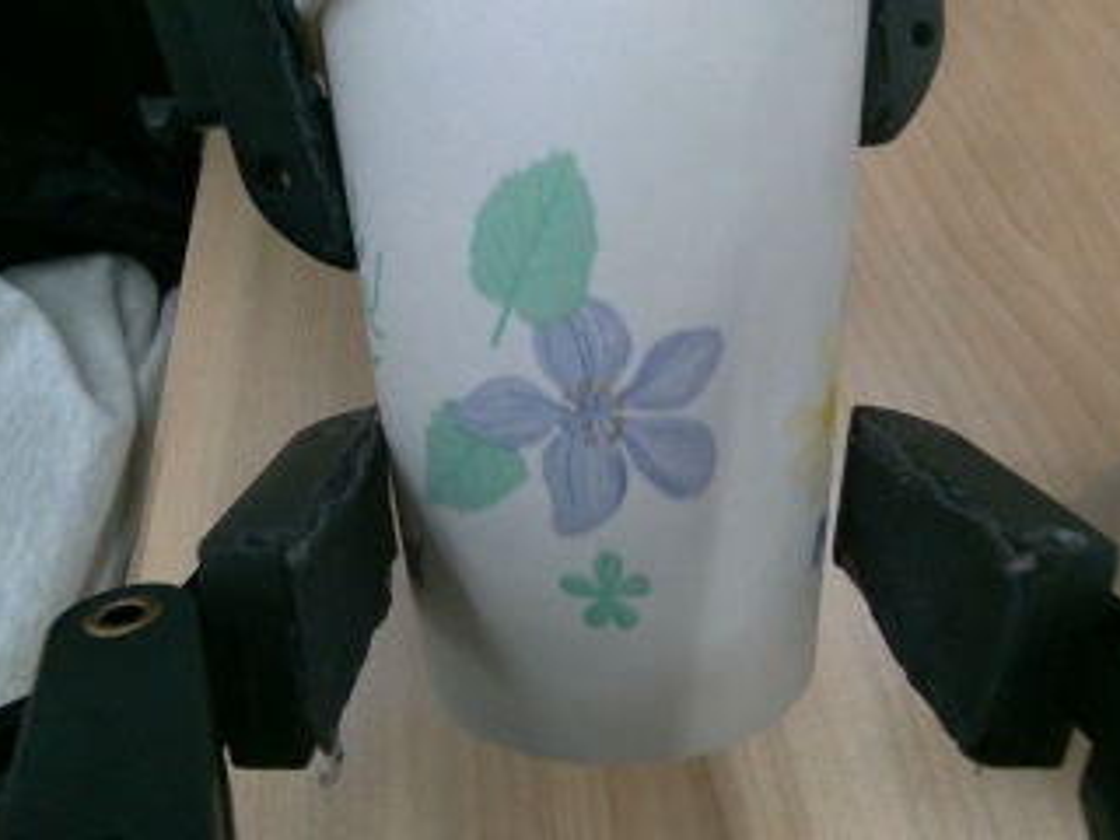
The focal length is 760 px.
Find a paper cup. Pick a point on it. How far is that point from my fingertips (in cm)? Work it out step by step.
Where the fingertips would meet: at (615, 463), depth ≈ 11.2 cm
Paper cup: at (600, 148), depth ≈ 6.7 cm
Ahead = object depth − fingertip depth = 6.7 − 11.2 = -4.5 cm
Right of the fingertips ≈ -0.5 cm
Down from the fingertips ≈ -3.1 cm
Distance = √(ahead² + right² + down²) = √((-4.5)² + (-0.5)² + (-3.1)²) = 5.5 cm
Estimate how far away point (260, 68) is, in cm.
7.7
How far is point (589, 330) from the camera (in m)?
0.073
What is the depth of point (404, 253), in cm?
7.7
